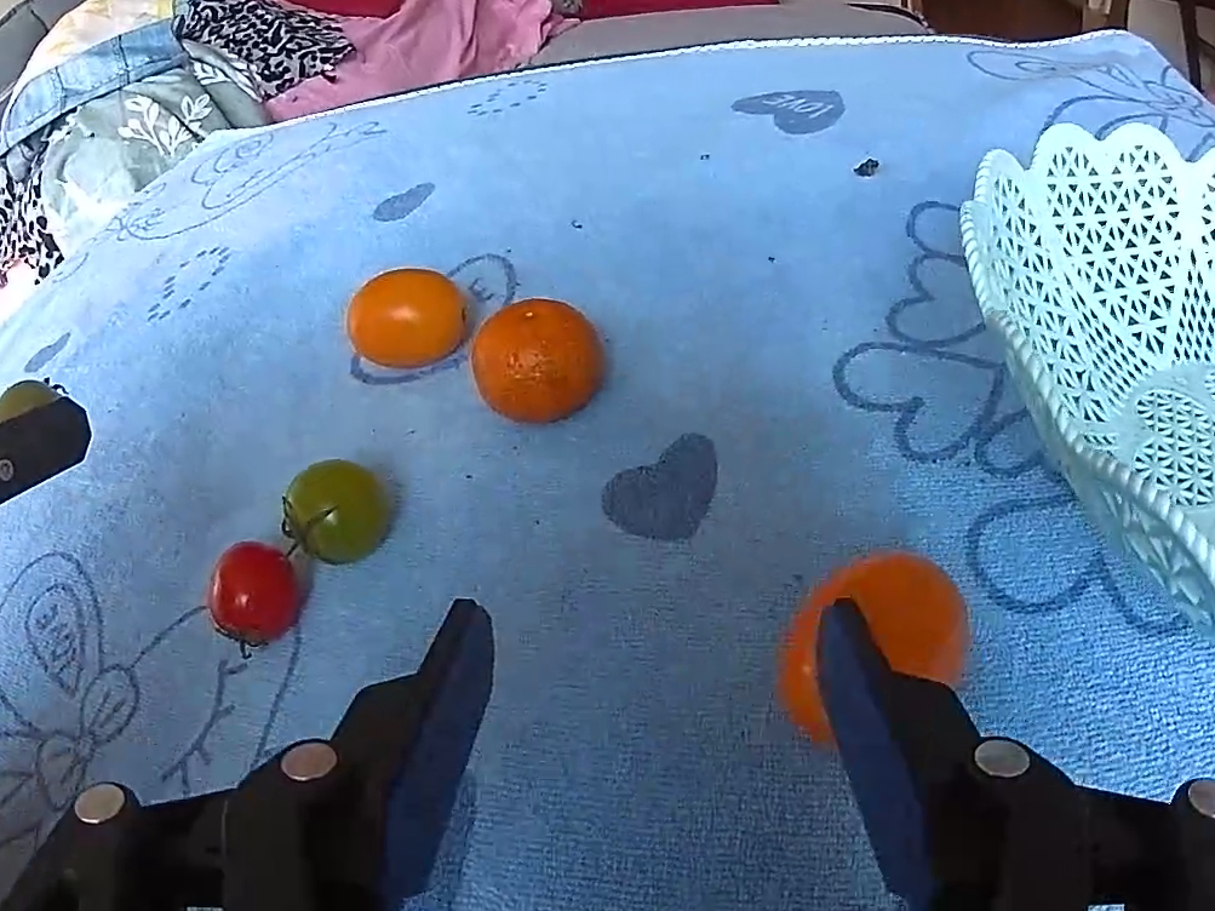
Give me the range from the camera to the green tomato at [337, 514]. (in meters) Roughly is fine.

It's 0.19m away.

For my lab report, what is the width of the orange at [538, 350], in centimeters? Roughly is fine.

The orange at [538, 350]: about 4cm.

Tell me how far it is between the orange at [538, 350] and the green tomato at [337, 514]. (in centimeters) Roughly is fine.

Roughly 7cm in a straight line.

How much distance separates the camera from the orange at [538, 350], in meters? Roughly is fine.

Looks like 0.21m.

